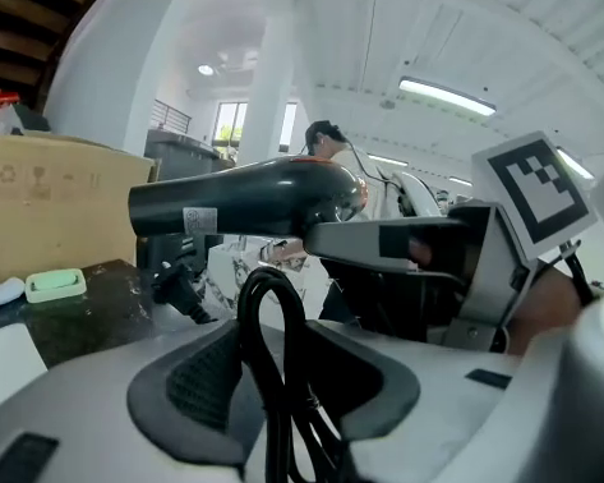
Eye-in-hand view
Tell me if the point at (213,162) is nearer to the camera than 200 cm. Yes
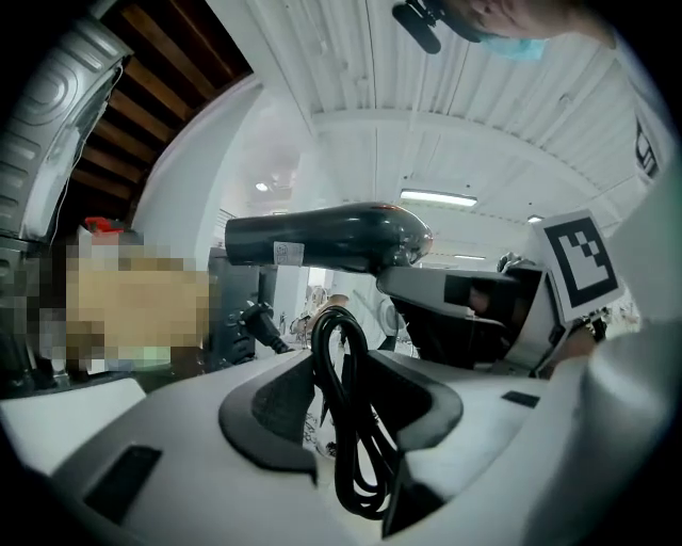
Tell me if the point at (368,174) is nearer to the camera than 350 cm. Yes
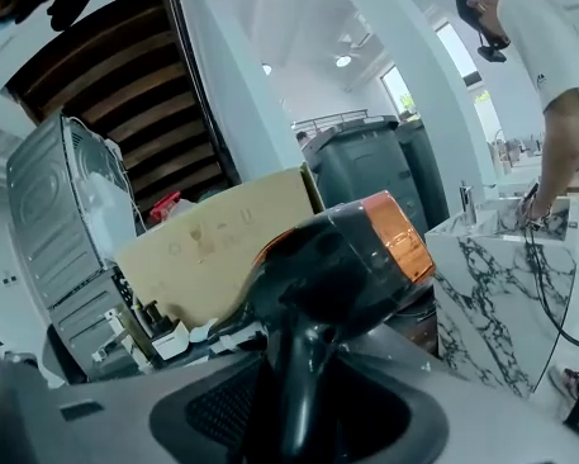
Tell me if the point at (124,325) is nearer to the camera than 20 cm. No
